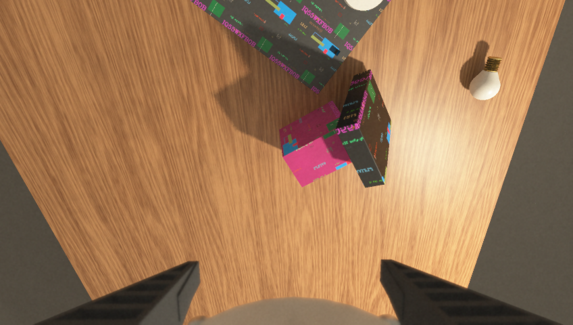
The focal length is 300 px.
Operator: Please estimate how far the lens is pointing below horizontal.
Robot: 61°
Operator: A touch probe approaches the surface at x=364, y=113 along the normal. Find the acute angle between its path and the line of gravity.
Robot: 65°
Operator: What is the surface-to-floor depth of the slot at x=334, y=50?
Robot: 8 millimeters
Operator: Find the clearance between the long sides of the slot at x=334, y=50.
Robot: 6 millimeters
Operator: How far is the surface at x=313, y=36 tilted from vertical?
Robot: 90°
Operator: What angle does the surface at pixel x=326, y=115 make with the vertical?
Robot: 0°
